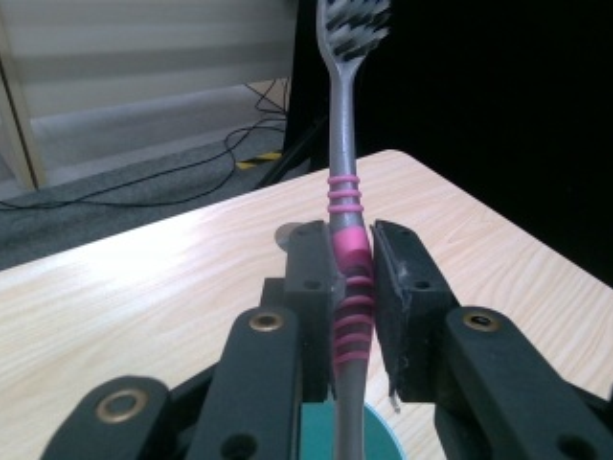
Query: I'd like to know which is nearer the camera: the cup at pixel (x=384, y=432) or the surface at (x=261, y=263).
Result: The cup at pixel (x=384, y=432)
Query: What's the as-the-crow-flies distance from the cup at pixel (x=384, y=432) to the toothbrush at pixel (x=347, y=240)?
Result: Roughly 4.5 inches
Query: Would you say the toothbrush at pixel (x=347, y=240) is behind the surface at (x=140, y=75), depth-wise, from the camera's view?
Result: No
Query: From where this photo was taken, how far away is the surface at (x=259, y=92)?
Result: Roughly 88.0 inches
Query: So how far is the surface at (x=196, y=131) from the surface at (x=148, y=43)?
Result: Roughly 21.5 inches
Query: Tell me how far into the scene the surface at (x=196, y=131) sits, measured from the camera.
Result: Roughly 74.3 inches
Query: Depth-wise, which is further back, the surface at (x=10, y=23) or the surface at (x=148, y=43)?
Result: The surface at (x=148, y=43)
